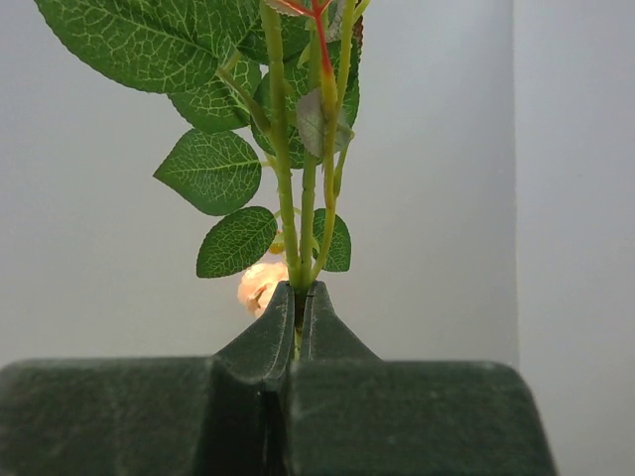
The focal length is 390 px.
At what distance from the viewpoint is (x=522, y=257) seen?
0.571 metres

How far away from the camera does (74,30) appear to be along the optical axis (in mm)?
95

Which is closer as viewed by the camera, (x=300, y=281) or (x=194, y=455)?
(x=194, y=455)

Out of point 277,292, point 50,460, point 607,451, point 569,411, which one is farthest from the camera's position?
point 569,411

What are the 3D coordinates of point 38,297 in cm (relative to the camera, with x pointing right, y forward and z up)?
(-37.2, 50.8, -7.6)

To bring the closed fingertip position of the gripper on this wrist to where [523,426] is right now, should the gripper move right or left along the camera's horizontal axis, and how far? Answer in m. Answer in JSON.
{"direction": "right", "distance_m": 0.022}

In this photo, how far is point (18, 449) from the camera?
29 mm

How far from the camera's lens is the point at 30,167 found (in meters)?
0.481

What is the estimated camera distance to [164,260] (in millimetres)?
524

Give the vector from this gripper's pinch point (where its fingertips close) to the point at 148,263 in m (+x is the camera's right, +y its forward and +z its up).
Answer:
(-0.225, 0.372, -0.012)

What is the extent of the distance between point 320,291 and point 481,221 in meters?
0.500

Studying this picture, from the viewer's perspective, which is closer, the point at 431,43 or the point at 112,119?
the point at 112,119

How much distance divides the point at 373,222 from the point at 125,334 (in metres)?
0.377

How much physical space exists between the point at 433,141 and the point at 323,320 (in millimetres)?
503

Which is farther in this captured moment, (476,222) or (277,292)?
(476,222)

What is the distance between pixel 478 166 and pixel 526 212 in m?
0.094

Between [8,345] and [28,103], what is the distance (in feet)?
1.035

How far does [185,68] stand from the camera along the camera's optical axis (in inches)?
4.23

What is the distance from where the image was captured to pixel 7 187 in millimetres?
481

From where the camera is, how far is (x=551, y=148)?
489 mm

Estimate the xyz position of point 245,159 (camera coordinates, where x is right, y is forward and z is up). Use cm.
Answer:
(-2.6, 13.3, 2.8)

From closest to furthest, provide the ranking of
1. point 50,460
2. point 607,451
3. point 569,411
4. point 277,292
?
point 50,460
point 277,292
point 607,451
point 569,411

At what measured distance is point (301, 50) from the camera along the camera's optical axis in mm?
113

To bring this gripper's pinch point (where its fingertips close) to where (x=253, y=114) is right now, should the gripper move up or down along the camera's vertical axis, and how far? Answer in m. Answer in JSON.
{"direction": "up", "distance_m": 0.058}

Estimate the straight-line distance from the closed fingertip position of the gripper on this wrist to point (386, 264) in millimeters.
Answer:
426

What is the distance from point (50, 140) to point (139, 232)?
0.154 meters

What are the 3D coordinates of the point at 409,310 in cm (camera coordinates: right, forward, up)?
(13.1, 57.5, -10.5)
